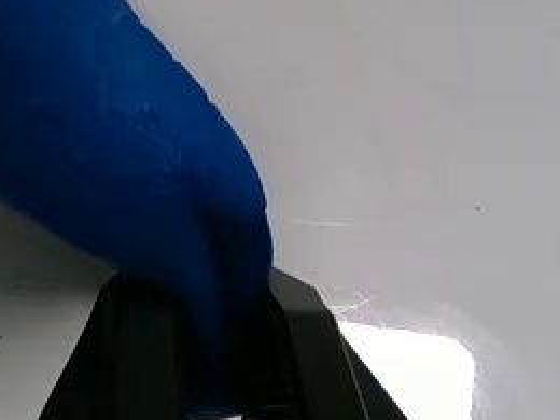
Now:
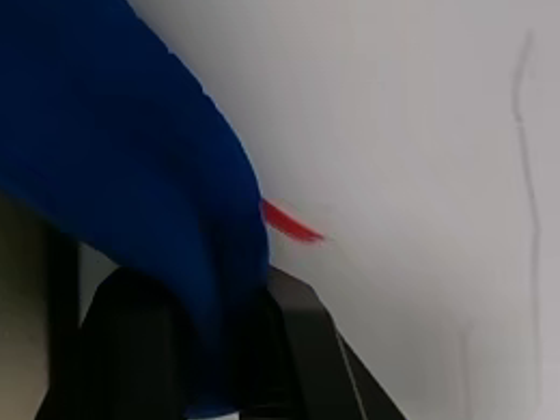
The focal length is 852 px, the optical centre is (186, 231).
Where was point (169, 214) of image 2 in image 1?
moved
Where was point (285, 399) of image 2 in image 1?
on the gripper
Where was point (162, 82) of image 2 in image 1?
moved
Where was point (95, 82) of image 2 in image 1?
moved
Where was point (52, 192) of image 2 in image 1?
moved
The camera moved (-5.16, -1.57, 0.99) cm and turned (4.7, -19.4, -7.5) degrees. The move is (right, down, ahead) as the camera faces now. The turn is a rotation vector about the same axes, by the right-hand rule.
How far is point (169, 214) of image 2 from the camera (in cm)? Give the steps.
Same point in image 1: it moved, so can't triangulate
Depth ≈ 11.8 cm
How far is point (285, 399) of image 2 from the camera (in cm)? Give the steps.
Same point in image 1: it moves with the camera, so can't triangulate
Depth ≈ 10.1 cm
